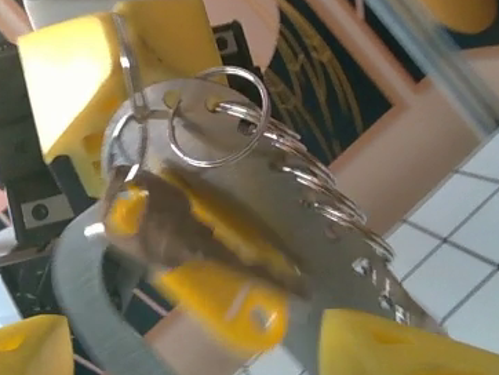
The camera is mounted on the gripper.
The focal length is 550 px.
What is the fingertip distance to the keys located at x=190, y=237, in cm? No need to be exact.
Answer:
About 3cm
